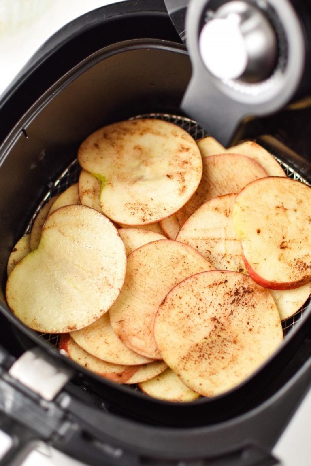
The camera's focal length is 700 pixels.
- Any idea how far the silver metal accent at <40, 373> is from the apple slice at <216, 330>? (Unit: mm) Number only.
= 110
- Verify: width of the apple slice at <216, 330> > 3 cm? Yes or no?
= yes
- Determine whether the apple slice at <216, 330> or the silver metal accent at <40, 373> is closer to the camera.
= silver metal accent
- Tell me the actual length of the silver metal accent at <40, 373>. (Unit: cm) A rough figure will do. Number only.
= 3
